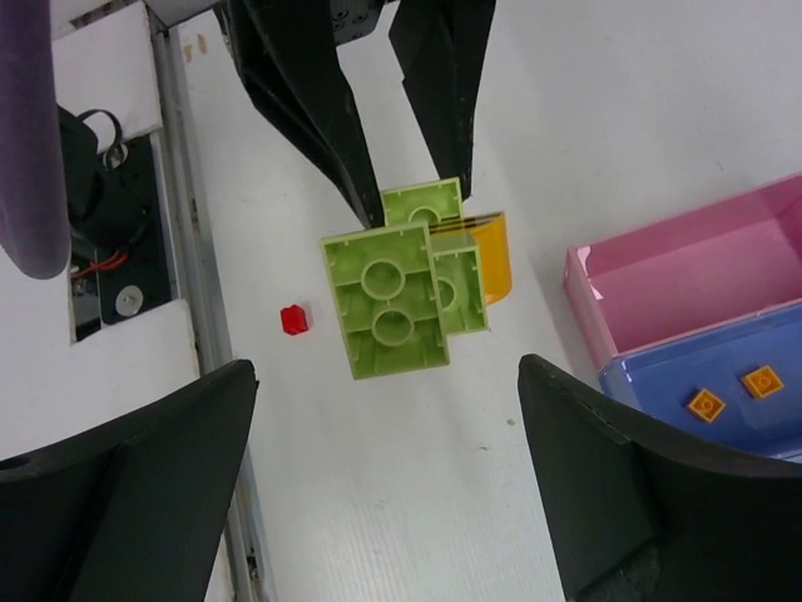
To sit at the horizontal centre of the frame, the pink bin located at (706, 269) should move left.
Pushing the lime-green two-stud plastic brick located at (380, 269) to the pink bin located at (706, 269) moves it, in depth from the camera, farther
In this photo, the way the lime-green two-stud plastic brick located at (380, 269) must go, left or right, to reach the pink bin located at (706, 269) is right.
